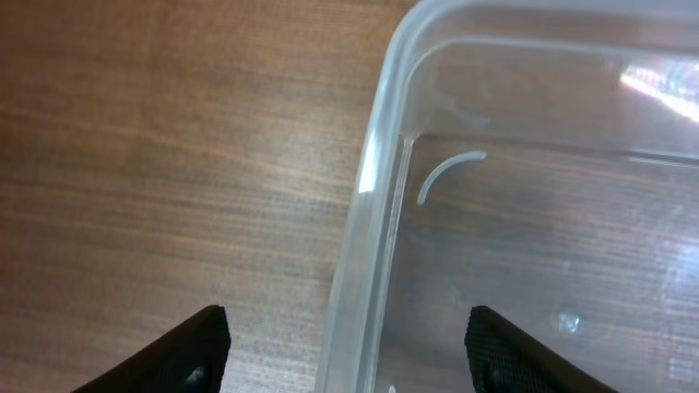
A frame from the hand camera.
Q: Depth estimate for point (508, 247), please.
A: approx. 168 mm
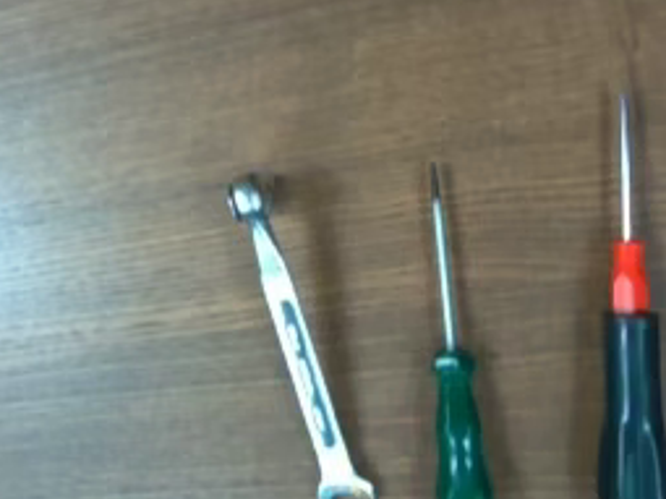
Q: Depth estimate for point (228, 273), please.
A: approx. 319 mm
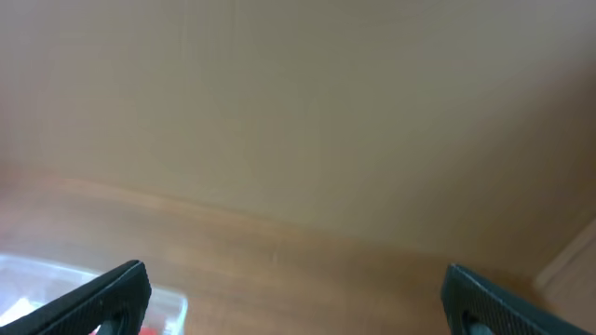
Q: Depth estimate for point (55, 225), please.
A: approx. 622 mm
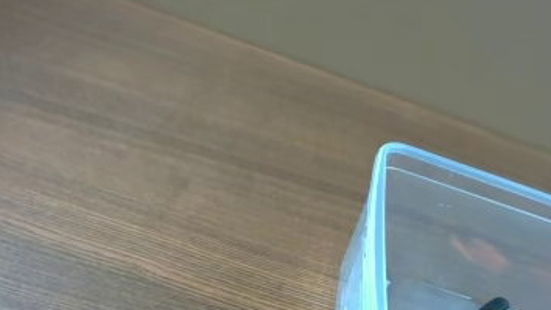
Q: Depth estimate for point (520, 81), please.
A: approx. 585 mm
